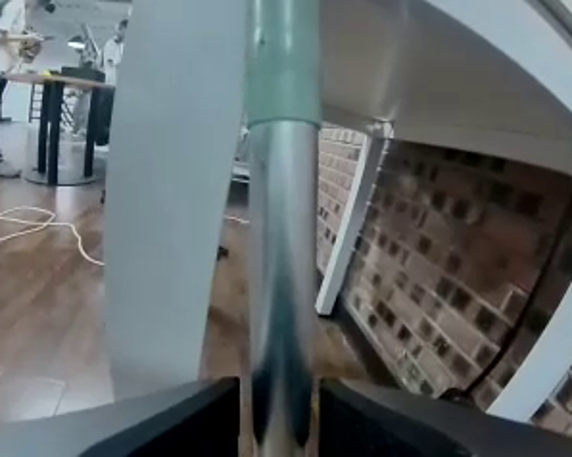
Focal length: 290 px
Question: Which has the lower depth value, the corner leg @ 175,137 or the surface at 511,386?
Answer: the corner leg @ 175,137

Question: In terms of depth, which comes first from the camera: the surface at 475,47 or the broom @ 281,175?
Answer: the broom @ 281,175

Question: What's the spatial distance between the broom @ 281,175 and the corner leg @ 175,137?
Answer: ~47 millimetres

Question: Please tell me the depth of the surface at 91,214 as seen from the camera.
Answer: ~1441 millimetres

